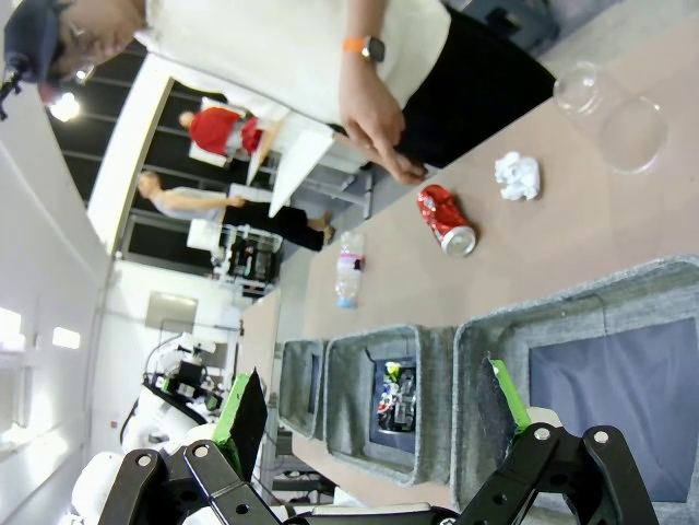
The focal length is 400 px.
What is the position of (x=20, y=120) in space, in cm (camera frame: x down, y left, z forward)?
(-94.9, 205.1, 176.9)

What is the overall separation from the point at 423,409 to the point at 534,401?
0.141m

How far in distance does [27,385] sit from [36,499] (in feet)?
3.229

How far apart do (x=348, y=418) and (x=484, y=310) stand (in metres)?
0.349

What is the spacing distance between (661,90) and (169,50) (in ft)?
2.329

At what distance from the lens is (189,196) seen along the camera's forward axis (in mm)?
3016

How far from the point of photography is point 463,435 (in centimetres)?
39.0

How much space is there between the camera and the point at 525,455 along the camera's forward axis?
0.086 meters

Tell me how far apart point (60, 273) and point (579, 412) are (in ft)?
13.046

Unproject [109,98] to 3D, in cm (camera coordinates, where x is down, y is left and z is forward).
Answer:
(-252.5, 345.8, 474.7)

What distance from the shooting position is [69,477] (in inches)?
121.47

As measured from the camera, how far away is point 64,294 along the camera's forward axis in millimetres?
3255

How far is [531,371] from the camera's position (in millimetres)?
404

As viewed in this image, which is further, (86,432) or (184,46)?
(86,432)

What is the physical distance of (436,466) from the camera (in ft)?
1.530

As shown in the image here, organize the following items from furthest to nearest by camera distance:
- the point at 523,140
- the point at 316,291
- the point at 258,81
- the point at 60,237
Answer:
the point at 60,237
the point at 316,291
the point at 258,81
the point at 523,140

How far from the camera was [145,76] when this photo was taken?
201.40 inches

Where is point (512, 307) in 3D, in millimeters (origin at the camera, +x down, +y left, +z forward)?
(34, -156, 353)

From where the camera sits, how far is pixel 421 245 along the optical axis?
0.681 meters

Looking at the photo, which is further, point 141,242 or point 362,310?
point 141,242

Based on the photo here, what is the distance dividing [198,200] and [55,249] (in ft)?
4.741

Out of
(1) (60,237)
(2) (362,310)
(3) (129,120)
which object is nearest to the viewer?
(2) (362,310)

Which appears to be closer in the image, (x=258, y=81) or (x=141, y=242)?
(x=258, y=81)
